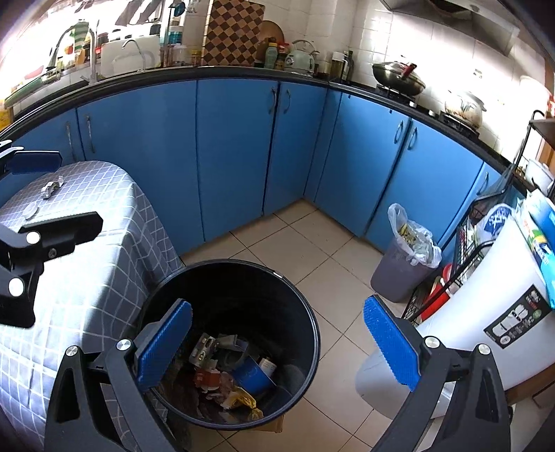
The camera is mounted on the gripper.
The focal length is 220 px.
Q: Say the depth of the plastic bag @ (422, 251). Measure in mm.
A: 732 mm.
Q: Who is nearer to the camera, the tiled floor @ (313, 244) or the silver blister pack @ (203, 349)?
A: The silver blister pack.
Q: Let me know the depth of the yellow wrapper @ (242, 398). Measure in mm.
A: 299 mm.
